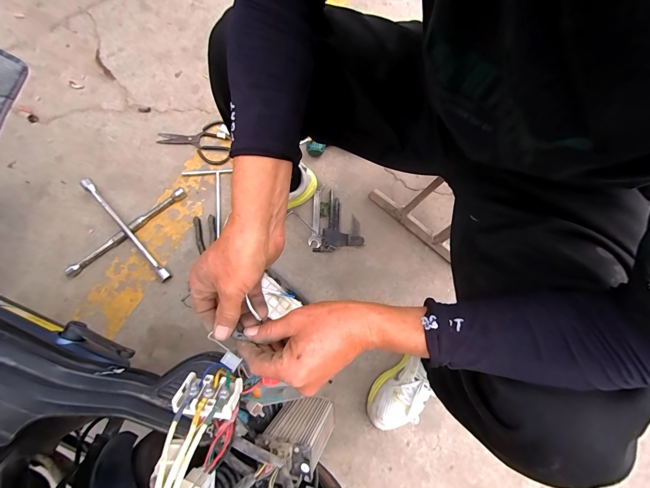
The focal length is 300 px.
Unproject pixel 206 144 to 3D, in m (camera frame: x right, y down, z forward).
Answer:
(-0.338, -0.282, 0.865)

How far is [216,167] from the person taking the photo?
848mm

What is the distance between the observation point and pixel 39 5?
95.3 cm

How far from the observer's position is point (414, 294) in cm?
78.5

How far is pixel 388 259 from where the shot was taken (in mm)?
798

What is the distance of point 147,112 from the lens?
877 millimetres

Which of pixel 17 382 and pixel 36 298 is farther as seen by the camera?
pixel 36 298

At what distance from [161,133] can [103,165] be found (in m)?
0.176

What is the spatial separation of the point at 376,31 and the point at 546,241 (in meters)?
0.337

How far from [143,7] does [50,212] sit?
71.0cm

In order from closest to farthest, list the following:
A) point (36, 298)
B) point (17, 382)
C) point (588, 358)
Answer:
point (588, 358), point (17, 382), point (36, 298)

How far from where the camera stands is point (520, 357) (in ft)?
0.809

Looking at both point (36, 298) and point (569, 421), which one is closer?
point (569, 421)

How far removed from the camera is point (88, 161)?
84.0 cm

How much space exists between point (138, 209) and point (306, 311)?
70.7 centimetres

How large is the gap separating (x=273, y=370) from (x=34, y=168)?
95.5 centimetres

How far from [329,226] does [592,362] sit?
0.626 metres

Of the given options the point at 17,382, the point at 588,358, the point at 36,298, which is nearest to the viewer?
the point at 588,358

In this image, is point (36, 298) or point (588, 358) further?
point (36, 298)

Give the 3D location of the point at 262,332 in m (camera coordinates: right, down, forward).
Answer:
(-0.064, 0.090, 0.311)

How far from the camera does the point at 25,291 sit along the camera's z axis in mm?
736

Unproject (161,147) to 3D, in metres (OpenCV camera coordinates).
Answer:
(-0.464, -0.274, 0.862)

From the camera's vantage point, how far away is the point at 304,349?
10.71 inches
